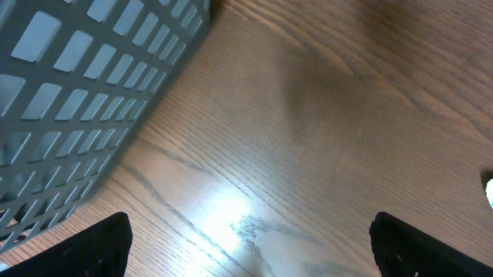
gripper has to go left to reach the grey plastic lattice basket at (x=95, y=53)? Answer: yep
What's the remaining forward stroke to the grey plastic lattice basket? A rough figure will do. Answer: ~98 mm
Gripper frame: the grey plastic lattice basket's up/down offset from the tool axis? A rough figure will do. Answer: 51 mm up
